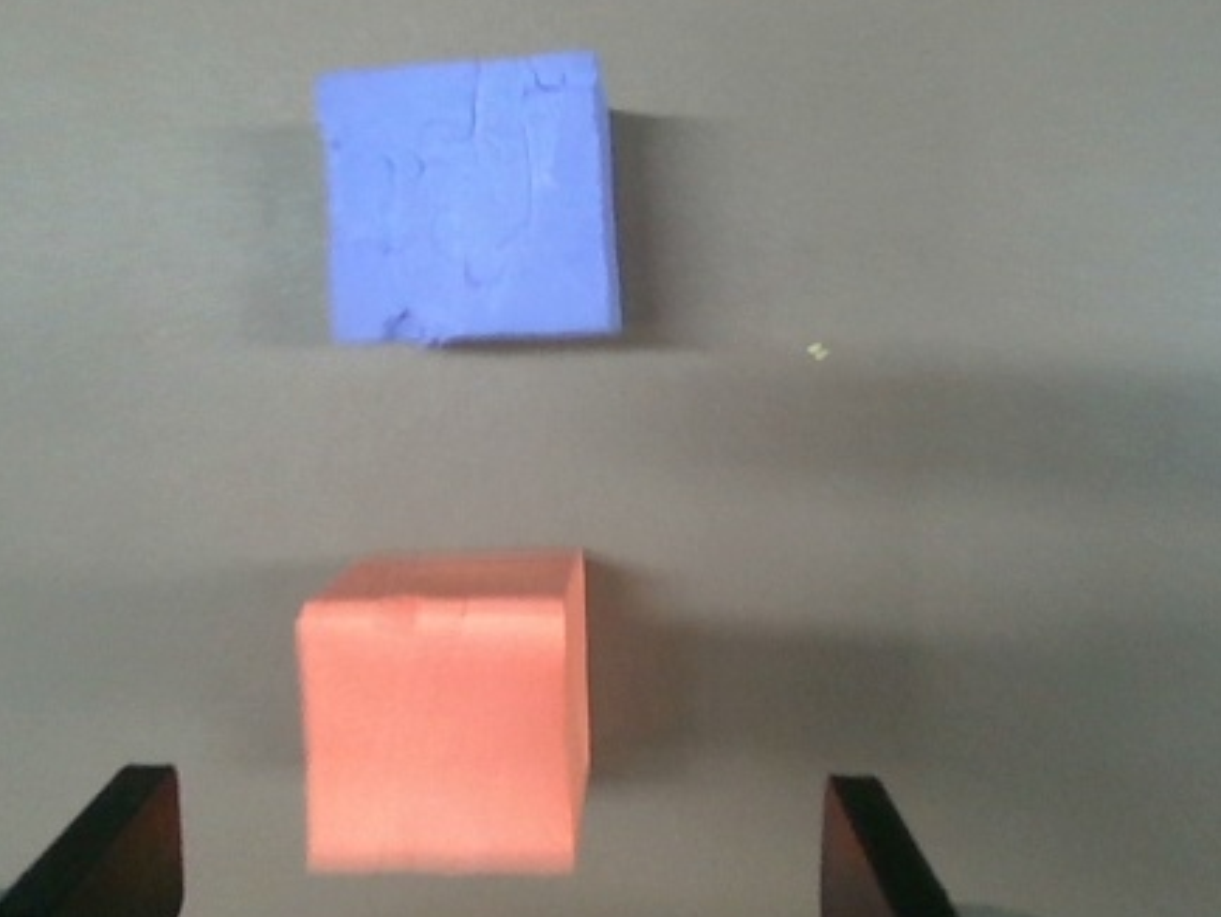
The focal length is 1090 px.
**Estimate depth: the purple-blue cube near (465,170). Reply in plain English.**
233 mm or so.

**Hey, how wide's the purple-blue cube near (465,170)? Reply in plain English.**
Looks like 61 mm.

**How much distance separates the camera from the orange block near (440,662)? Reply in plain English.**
The depth is 244 mm.

